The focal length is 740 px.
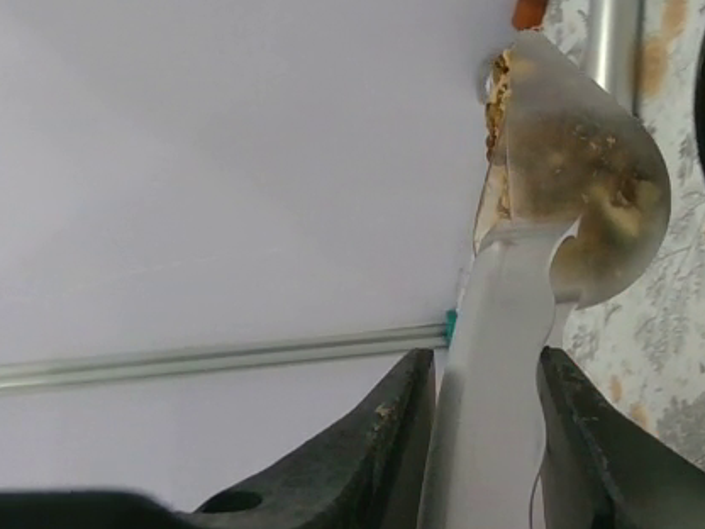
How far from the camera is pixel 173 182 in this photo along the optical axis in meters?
0.798

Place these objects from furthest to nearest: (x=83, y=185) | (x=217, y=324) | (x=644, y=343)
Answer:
(x=217, y=324) → (x=83, y=185) → (x=644, y=343)

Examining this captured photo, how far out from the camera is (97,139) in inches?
29.11

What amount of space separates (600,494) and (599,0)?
45.6 cm

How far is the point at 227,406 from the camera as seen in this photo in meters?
1.052

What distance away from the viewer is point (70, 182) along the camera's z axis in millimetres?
781

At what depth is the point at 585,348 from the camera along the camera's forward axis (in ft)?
1.933

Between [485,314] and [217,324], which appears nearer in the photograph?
[485,314]

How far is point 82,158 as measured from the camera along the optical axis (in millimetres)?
757

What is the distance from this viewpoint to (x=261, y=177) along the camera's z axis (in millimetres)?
805

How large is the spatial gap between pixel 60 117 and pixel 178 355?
437 mm

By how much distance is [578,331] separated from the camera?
60.4cm

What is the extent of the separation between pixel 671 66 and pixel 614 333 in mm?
204

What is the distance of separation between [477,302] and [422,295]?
2.902ft

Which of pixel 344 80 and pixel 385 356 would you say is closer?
pixel 344 80

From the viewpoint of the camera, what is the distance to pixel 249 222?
2.829 feet

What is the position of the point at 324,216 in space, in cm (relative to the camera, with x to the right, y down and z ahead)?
(-2.9, -5.6, 86.9)

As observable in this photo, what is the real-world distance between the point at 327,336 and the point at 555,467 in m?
0.985

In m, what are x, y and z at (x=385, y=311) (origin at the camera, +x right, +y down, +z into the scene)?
(0.050, 0.067, 1.056)

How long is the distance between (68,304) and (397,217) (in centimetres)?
40.5

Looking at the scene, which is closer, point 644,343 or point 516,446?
point 516,446

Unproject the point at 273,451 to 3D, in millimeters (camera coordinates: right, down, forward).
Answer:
(-101, 252, 1015)

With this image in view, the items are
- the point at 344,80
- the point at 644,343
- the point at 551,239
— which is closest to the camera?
the point at 551,239
